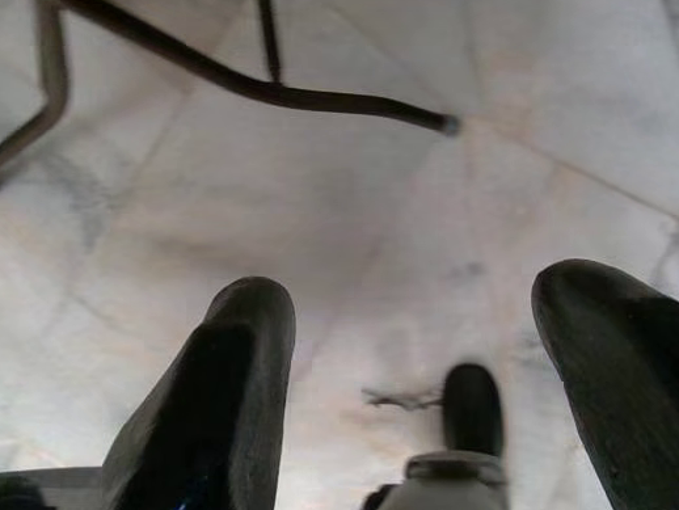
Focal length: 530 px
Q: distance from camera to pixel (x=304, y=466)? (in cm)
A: 63.5
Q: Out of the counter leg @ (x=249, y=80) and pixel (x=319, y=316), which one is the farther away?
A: pixel (x=319, y=316)
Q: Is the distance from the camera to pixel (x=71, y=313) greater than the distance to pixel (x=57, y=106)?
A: yes
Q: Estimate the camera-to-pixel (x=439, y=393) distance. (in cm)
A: 62.5
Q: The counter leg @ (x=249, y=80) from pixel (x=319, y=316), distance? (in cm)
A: 28.4
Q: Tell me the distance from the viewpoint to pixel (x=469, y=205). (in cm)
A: 64.9
